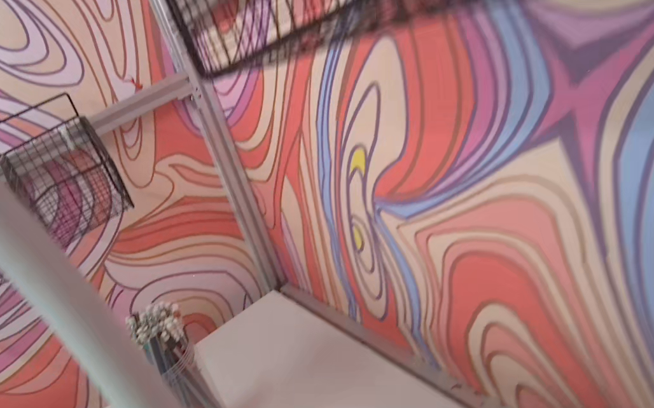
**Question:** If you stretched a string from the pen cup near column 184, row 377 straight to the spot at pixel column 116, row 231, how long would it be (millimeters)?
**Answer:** 330

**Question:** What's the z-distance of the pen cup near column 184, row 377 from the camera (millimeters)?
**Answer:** 404

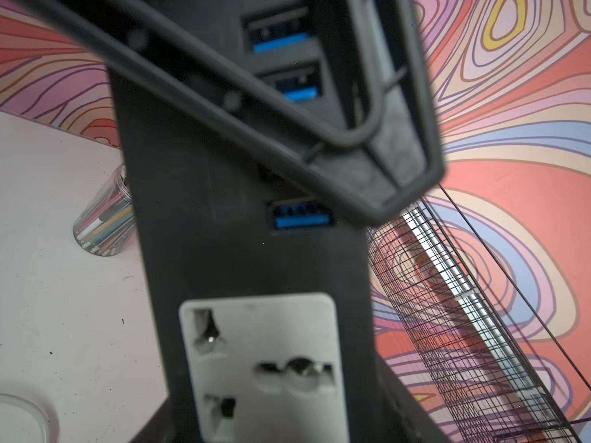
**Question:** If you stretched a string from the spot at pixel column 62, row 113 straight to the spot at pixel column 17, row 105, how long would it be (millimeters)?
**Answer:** 65

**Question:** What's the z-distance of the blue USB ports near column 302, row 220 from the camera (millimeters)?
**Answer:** 50

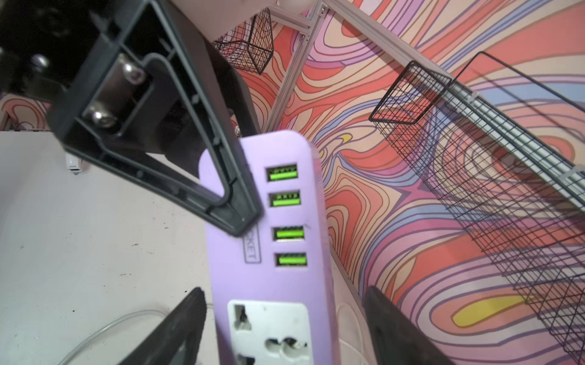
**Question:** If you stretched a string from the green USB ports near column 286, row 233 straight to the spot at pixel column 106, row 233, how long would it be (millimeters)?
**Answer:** 491

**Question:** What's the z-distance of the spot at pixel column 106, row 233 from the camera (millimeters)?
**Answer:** 413

